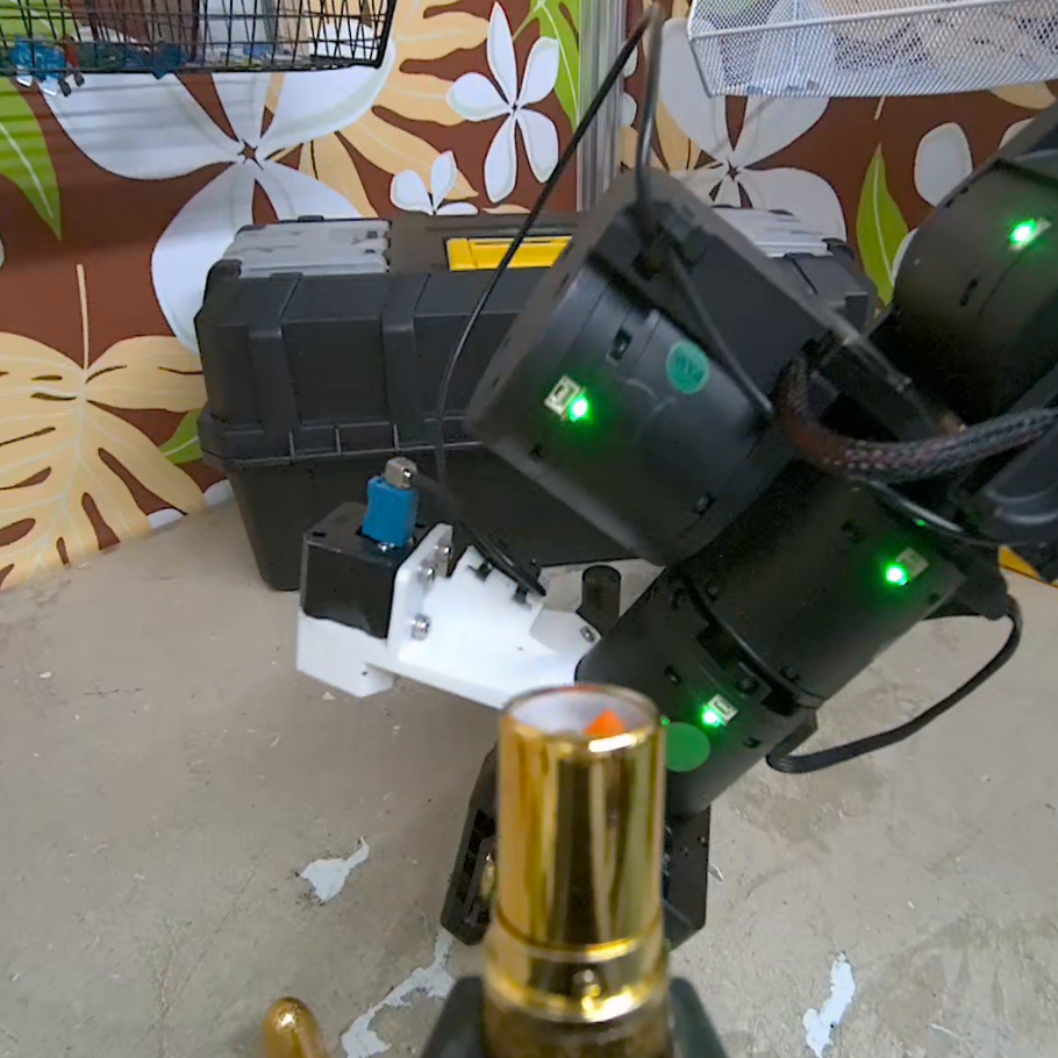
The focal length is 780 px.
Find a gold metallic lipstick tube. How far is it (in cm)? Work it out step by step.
Pixel: (576, 939)
Endpoints: (486, 988), (666, 988)
Size in the image = 666 - 486 = 180 px
Real size ≈ 1.8 cm
Depth = focal length * real size / size in the image = 780 * 1.8 / 180 = 7.8 cm
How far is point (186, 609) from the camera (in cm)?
49.6
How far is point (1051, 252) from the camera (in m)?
0.15
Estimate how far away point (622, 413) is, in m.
0.16
